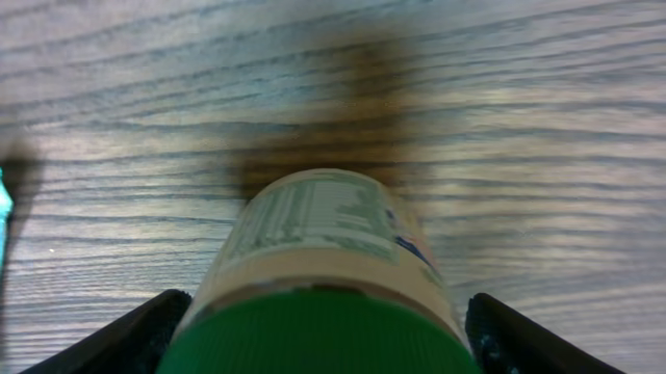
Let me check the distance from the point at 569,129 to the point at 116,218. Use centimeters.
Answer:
~15.9 centimeters
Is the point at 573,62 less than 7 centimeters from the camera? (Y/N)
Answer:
N
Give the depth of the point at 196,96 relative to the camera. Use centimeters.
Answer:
~10.5 centimeters
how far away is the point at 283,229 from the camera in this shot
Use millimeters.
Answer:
~78 millimeters
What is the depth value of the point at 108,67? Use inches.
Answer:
~4.0 inches
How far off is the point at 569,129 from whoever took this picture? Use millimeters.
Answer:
~106 millimeters
